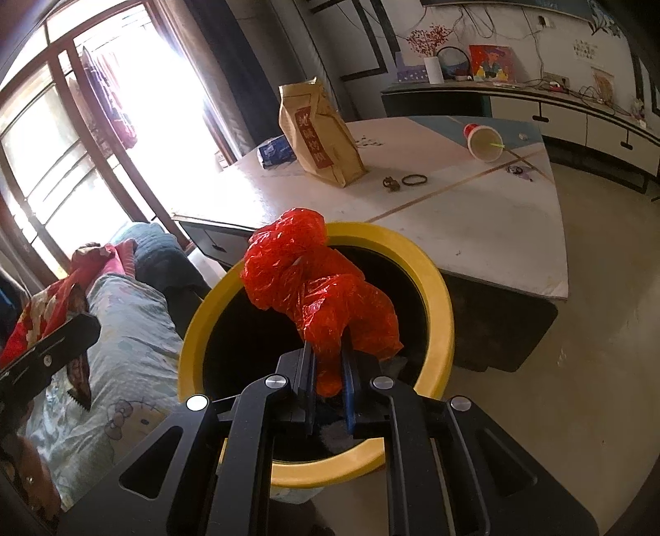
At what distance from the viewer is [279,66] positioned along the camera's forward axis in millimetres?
1501

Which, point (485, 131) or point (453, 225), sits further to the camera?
point (485, 131)

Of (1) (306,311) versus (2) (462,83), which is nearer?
(1) (306,311)

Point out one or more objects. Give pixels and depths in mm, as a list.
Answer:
- red bag (313,285): 132 mm

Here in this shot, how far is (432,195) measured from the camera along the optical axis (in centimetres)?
40.8

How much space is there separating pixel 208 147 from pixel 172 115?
26.14 inches

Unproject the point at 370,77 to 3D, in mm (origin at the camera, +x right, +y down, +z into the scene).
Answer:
(346, -1586, 1606)

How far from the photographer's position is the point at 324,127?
17.87 inches

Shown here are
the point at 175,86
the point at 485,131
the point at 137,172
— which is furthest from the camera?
the point at 175,86

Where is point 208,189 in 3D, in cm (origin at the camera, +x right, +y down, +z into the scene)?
(-53.3, -36.4, 100.1)

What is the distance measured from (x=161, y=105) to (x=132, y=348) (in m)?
2.501

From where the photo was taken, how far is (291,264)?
0.145m

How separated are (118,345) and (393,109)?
174.6cm

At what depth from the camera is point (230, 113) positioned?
1382 millimetres

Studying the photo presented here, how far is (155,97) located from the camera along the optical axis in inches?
58.46

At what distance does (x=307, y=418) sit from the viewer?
0.219 ft

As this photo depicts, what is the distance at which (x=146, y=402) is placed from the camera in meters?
0.166

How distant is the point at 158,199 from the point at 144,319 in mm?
1567
